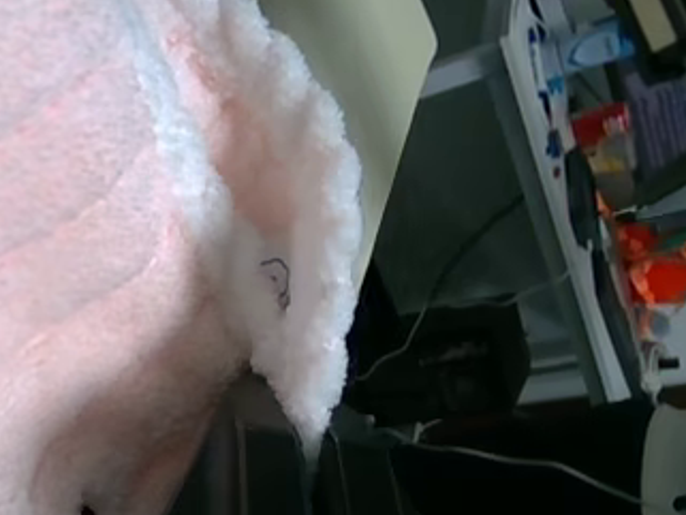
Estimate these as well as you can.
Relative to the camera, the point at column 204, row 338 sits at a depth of 12.8 cm.
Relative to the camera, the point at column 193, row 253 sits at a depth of 13.0 cm.
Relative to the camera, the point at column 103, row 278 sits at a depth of 12.3 cm.
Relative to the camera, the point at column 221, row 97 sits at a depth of 15.2 cm.
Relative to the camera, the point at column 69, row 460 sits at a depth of 11.5 cm.
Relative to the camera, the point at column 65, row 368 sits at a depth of 11.8 cm.
